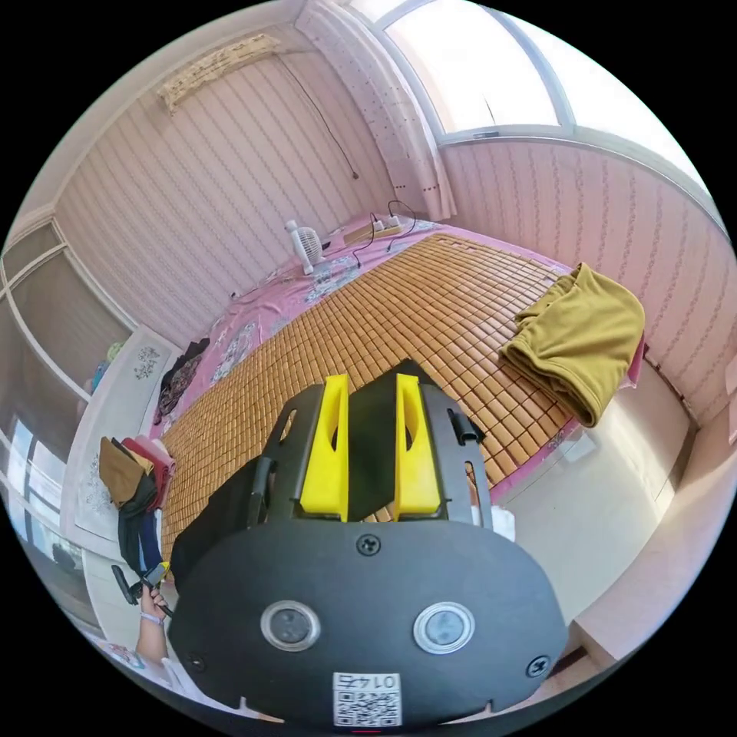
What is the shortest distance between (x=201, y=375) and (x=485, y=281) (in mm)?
1447

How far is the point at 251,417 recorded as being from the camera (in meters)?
0.61

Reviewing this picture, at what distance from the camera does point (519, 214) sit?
0.84 metres

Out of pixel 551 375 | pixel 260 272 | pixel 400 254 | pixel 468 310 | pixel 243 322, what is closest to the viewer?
pixel 551 375

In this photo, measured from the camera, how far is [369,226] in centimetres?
125.9

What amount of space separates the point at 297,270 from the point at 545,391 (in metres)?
1.42

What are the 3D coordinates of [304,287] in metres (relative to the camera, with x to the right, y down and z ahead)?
(-0.337, -0.447, 1.028)

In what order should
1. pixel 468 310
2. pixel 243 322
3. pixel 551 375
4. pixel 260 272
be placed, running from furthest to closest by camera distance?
pixel 260 272 → pixel 243 322 → pixel 468 310 → pixel 551 375

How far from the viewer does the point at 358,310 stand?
2.247ft

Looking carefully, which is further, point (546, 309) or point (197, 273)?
point (197, 273)

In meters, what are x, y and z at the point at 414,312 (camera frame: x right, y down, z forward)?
(0.123, -0.170, 0.564)

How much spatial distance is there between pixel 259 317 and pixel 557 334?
4.122 feet

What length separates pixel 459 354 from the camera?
0.43m

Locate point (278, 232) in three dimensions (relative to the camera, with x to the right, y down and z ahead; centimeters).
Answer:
(-76.1, -118.1, 146.8)

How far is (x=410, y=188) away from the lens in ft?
4.38

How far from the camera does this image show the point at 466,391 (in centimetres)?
37.6

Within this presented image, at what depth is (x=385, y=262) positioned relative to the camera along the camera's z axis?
820 millimetres

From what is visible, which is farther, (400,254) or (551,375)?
(400,254)

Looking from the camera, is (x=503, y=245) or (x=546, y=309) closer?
(x=546, y=309)

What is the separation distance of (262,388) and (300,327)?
27.4 cm

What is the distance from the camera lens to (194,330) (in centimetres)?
165.0

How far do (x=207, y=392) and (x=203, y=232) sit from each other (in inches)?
54.73

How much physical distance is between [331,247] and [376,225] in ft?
1.34
